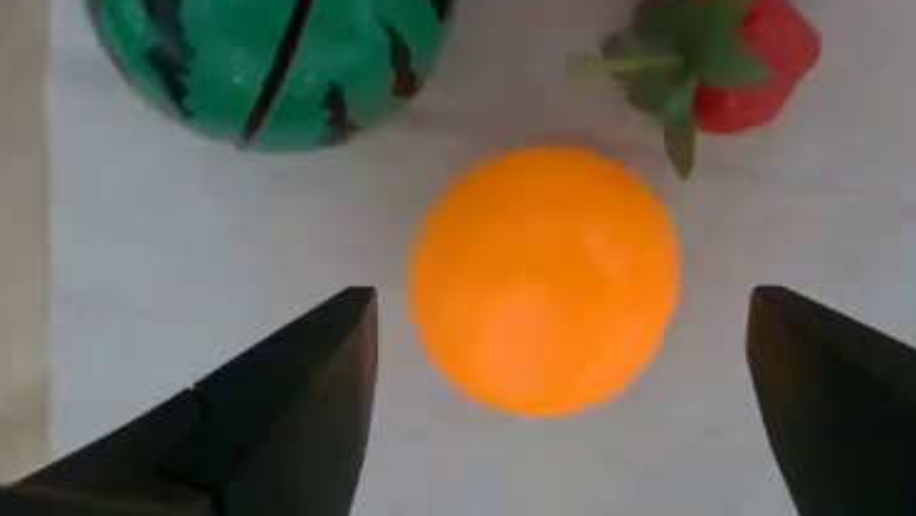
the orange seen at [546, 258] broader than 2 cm yep
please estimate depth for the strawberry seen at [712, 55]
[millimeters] 144 mm
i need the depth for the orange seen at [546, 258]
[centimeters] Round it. 14 cm
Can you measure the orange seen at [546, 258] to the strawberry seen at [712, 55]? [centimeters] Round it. 5 cm
